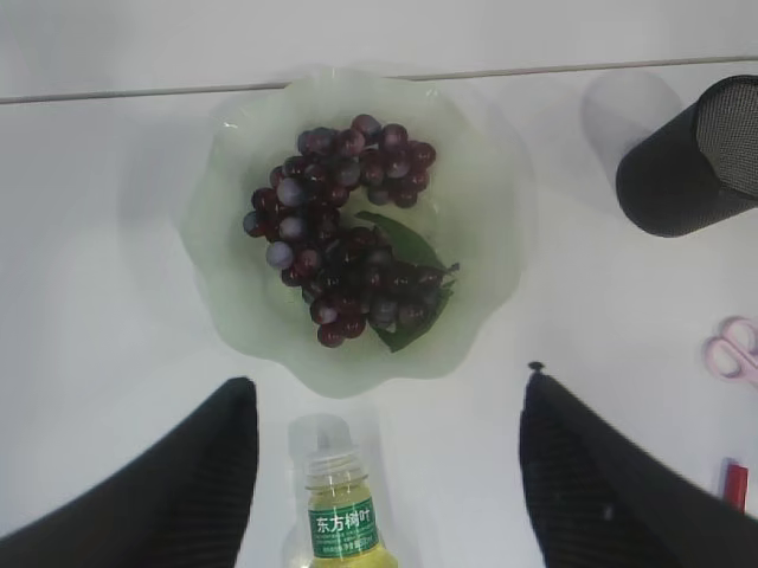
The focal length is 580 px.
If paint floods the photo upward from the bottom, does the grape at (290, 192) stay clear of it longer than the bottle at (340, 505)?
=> Yes
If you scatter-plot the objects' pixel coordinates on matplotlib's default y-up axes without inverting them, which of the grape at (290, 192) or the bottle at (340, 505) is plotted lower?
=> The grape
